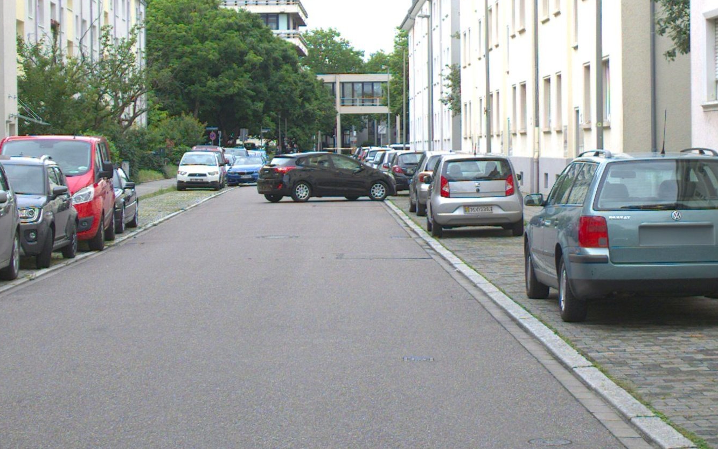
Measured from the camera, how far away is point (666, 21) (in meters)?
38.2

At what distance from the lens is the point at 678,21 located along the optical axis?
3819cm

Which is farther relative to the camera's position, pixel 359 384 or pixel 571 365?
pixel 571 365

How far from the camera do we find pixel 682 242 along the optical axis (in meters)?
15.2

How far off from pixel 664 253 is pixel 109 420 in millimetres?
6069

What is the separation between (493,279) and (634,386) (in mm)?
9792

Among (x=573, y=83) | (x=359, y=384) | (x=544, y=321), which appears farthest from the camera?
(x=573, y=83)

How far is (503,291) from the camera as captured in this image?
64.7ft

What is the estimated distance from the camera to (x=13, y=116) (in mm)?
52674

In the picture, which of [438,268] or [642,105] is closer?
[438,268]

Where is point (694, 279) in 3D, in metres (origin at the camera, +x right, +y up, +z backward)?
(2.76, -0.45, -15.21)

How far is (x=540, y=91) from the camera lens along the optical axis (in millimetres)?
56380

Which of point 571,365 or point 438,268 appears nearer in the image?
point 571,365

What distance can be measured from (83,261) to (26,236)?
451 centimetres

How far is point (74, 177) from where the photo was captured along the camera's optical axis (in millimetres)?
27591

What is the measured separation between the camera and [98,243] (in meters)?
32.7

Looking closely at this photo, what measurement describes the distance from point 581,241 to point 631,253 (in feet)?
1.57

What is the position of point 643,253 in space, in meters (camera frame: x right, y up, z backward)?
(2.35, -0.23, -15.23)

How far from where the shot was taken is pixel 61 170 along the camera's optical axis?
1092 inches

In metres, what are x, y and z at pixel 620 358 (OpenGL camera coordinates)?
(1.89, -0.97, -13.41)

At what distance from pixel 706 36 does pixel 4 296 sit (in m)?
15.2

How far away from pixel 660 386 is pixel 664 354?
1.57 m

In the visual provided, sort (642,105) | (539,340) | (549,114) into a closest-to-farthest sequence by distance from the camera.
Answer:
(539,340) < (642,105) < (549,114)
